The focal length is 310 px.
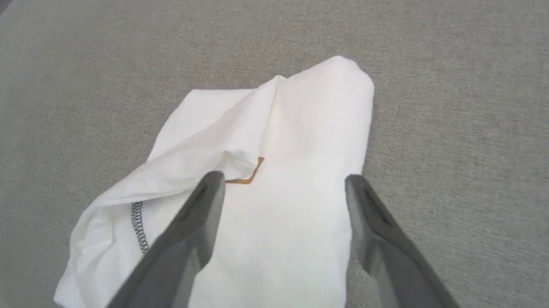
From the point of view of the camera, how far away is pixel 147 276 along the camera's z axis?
0.222 feet

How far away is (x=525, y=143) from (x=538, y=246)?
5.8 cm

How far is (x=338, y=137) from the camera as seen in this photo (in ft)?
0.597

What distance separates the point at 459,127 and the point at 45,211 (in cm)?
33.7

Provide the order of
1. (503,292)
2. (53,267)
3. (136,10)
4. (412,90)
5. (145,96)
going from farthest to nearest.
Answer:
(136,10), (145,96), (53,267), (412,90), (503,292)

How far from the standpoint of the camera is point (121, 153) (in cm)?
26.5

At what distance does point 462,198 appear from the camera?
0.168 m

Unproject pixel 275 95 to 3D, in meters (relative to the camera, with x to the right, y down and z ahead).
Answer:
(0.001, -0.040, 0.209)

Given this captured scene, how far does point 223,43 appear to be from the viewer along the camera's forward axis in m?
0.280

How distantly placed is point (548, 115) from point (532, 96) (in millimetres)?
14

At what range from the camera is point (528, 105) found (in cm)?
17.9

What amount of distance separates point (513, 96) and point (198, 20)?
274 millimetres

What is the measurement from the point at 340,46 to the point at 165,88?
6.26 inches

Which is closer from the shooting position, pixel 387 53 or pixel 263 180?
pixel 263 180

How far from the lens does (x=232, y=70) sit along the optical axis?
261 millimetres

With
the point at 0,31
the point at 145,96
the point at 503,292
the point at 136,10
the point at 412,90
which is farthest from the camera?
the point at 0,31

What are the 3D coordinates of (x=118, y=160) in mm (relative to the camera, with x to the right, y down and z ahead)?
(-135, 6, 263)

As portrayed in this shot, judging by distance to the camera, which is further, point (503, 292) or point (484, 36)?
point (484, 36)

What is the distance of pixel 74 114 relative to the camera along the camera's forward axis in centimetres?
31.1

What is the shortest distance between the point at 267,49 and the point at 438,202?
0.176 meters

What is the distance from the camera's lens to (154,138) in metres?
0.259

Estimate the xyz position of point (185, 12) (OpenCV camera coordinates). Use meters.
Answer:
(-0.094, -0.150, 0.321)
